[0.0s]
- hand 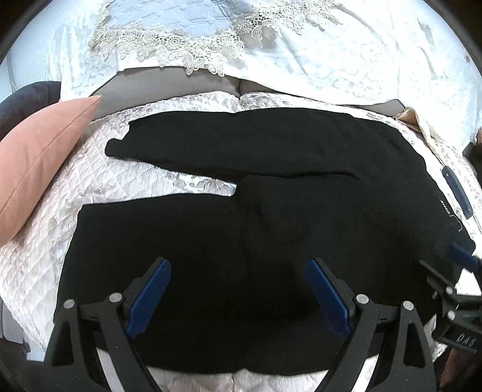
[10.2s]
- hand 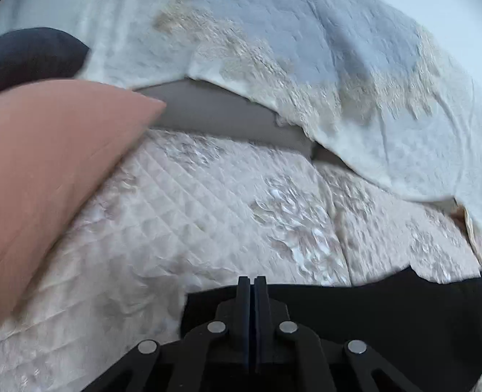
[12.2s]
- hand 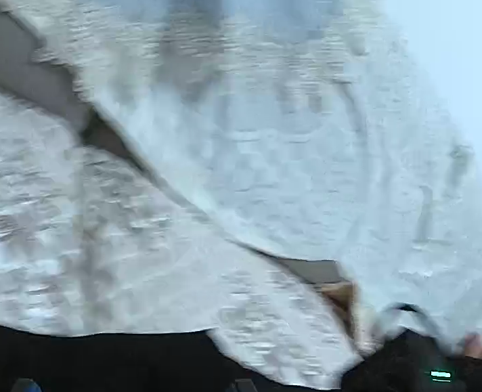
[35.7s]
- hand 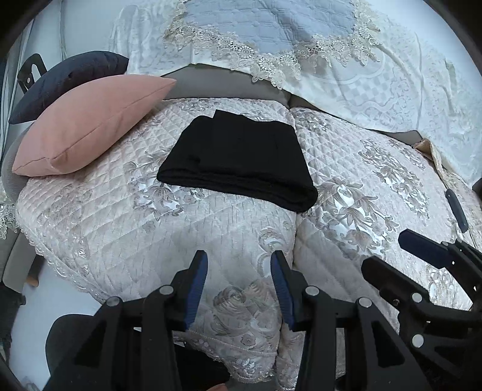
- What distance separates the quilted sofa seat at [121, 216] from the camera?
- approximately 20.4 centimetres
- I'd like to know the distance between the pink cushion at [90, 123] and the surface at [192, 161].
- approximately 20.9 centimetres
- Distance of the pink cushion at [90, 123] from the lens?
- approximately 21.8 centimetres
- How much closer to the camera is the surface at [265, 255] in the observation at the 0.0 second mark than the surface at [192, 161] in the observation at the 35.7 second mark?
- 8.8 centimetres
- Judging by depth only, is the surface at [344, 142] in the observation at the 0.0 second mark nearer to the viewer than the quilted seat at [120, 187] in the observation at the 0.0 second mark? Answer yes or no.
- no
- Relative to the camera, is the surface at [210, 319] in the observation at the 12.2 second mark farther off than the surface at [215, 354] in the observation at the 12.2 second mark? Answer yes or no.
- yes
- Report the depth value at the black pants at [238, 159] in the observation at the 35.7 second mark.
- approximately 24.3 centimetres
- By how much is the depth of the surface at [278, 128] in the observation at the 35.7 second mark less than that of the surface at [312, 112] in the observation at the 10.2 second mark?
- 9.9 centimetres
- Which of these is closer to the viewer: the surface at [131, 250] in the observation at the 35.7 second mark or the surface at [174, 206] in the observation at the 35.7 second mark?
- the surface at [131, 250] in the observation at the 35.7 second mark
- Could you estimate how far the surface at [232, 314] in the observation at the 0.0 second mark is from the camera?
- approximately 12.6 centimetres
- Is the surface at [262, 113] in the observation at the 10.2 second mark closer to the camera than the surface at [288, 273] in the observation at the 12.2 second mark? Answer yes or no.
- yes
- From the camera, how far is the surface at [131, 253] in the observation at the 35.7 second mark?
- approximately 17.6 centimetres
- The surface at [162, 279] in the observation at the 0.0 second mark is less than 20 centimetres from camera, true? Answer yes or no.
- yes
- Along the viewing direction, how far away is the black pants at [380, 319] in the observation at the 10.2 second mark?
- approximately 18.2 centimetres
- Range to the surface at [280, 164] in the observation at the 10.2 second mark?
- approximately 43.7 centimetres
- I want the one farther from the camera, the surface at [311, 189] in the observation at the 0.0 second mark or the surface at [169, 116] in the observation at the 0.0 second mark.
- the surface at [169, 116] in the observation at the 0.0 second mark
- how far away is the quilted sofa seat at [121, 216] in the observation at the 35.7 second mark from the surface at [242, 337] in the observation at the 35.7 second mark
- approximately 19.9 centimetres
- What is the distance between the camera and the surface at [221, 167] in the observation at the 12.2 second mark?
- approximately 60.1 centimetres
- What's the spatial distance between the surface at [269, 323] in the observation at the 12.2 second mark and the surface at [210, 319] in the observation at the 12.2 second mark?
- approximately 12.9 centimetres
